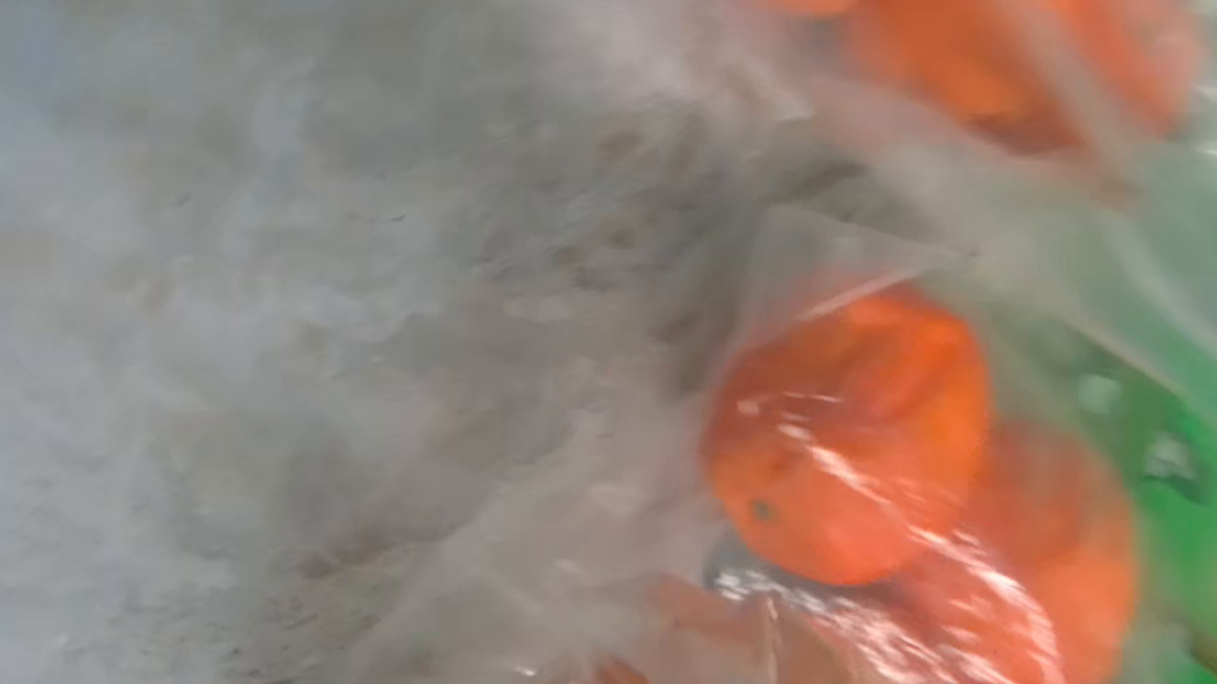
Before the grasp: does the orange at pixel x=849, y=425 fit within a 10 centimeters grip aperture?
yes

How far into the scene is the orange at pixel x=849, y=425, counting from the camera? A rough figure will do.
9 inches

